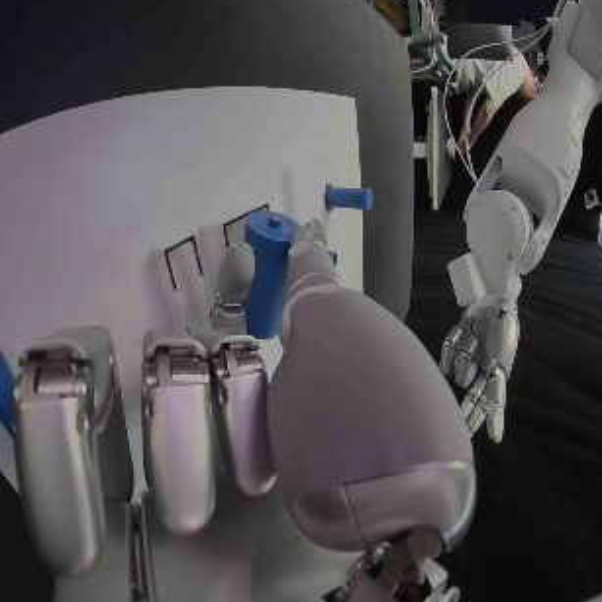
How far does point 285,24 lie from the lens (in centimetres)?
18.1

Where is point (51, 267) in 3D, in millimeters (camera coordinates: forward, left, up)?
(80, 106, 12)

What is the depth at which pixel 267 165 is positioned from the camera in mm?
183

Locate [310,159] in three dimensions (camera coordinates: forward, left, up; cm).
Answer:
(22.6, -1.0, 10.2)

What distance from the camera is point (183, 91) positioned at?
12.2 centimetres

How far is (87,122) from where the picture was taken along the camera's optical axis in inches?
3.29

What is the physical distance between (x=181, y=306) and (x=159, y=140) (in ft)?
0.248

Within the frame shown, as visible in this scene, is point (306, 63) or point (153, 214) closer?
point (153, 214)

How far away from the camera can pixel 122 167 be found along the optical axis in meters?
0.102

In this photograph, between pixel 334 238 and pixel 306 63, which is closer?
pixel 306 63

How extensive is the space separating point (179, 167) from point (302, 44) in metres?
0.170

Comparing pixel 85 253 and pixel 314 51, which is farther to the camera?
pixel 314 51

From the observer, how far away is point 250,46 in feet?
0.511

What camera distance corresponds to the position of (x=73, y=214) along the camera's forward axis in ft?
0.282

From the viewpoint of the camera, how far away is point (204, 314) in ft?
0.502

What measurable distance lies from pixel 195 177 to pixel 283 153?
83 millimetres

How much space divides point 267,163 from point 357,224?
0.180 meters

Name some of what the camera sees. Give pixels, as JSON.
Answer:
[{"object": "blue peg", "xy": [267, 271]}]
